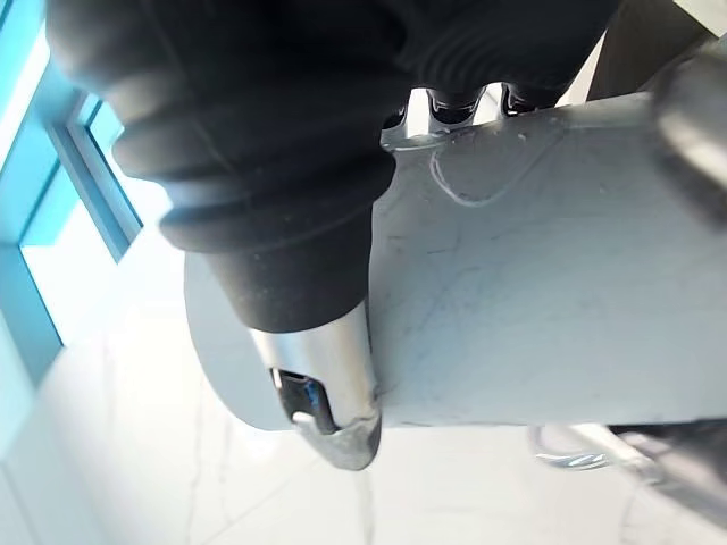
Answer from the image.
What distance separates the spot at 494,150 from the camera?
79mm
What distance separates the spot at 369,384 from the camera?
78mm
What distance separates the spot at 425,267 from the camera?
79mm
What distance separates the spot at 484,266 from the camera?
77mm
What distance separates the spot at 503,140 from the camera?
80mm
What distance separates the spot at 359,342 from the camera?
70mm
